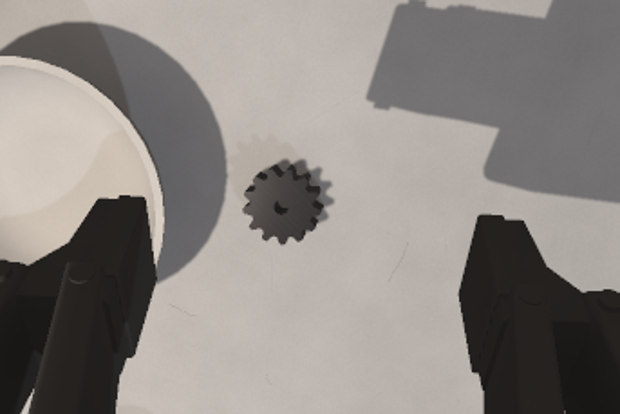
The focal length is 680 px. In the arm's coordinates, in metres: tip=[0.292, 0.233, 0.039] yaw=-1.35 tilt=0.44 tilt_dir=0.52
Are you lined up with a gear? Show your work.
Gear: at (279, 216)
Spot straight below the gripper: (351, 154)
Error right in the picture ≈ -0.024 m
Error up in the picture ≈ -0.023 m
Picture right, in the arm's axes = (cos(yaw), sin(yaw)) = (cos(-1.35), sin(-1.35)) = (0.219, -0.976)
Picture up, in the arm's axes = (-sin(yaw), cos(yaw)) = (0.976, 0.219)
Move = error right × picture right + error up × picture up = -0.024 × (0.219, -0.976) + (-0.023) × (0.976, 0.219) = (-0.028, 0.018) m
Goal = tip + move = (0.292, 0.233) + (-0.028, 0.018) = (0.264, 0.251) m
Length of the move = √((-0.028)² + 0.018²) = 0.033 m
Lined up (within 0.02 m)? 0.033 ≥ 0.02, so no
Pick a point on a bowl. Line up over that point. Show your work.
Bowl: at (8, 169)
Spot straight below the gripper: (351, 154)
Error right in the picture ≈ -0.130 m
Error up in the picture ≈ -0.016 m
Picture right, in the arm's axes = (cos(yaw), sin(yaw)) = (cos(-1.35), sin(-1.35)) = (0.219, -0.976)
Picture up, in the arm's axes = (-sin(yaw), cos(yaw)) = (0.976, 0.219)
Move = error right × picture right + error up × picture up = -0.130 × (0.219, -0.976) + (-0.016) × (0.976, 0.219) = (-0.044, 0.123) m
Goal = tip + move = (0.292, 0.233) + (-0.044, 0.123) = (0.248, 0.356) m
Length of the move = √((-0.044)² + 0.123²) = 0.131 m
Lined up to begin with (within 0.02 m)? 0.131 ≥ 0.02, so no
